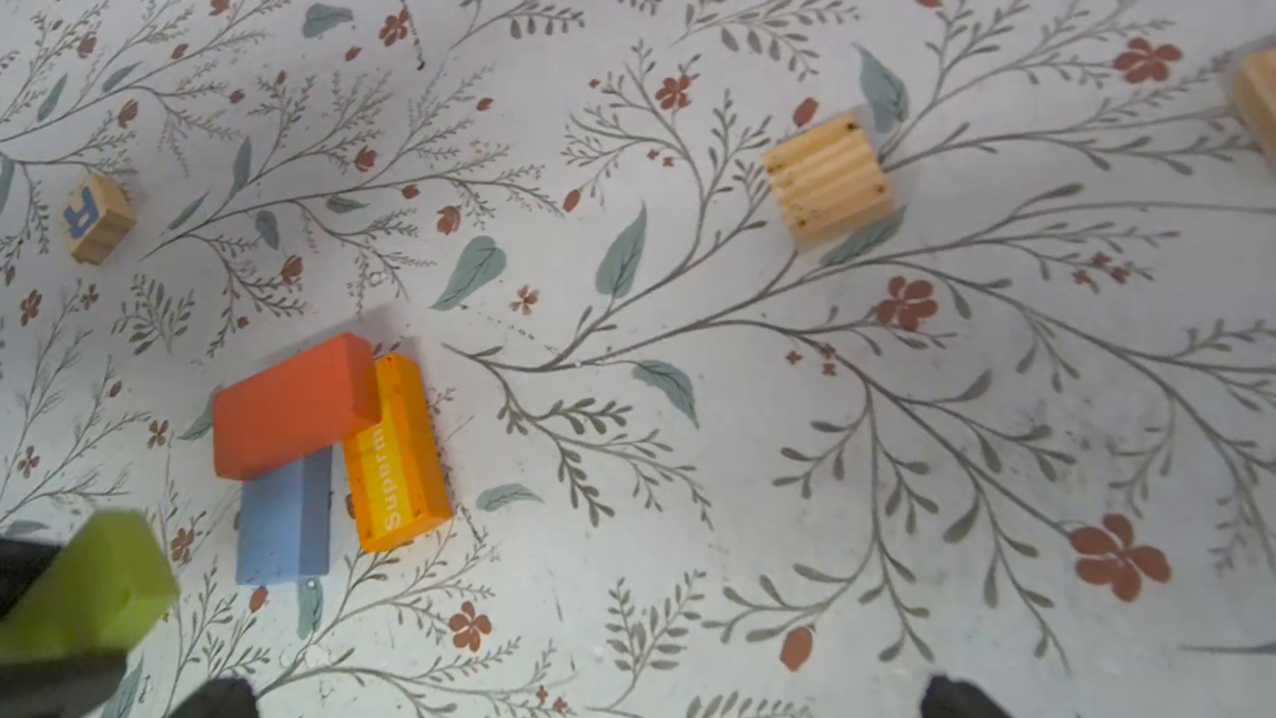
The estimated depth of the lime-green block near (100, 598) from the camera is 19.6 cm.
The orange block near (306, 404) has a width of 3.2 cm.
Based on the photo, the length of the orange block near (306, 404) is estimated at 6.4 cm.
